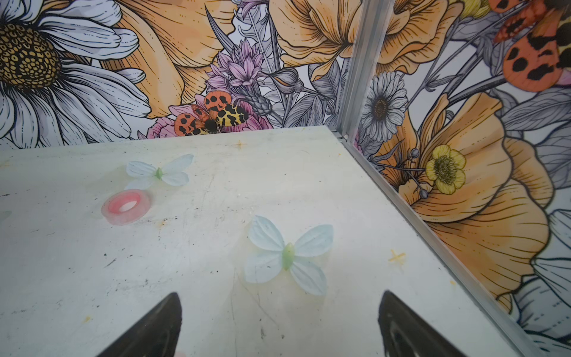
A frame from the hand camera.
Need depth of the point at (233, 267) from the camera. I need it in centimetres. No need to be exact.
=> 21
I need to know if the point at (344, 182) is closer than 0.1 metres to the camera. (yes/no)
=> no
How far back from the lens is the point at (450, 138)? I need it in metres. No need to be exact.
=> 0.27
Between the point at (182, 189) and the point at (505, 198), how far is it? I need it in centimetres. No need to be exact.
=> 40
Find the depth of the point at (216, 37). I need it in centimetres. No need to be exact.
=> 34
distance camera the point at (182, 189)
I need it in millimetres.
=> 293
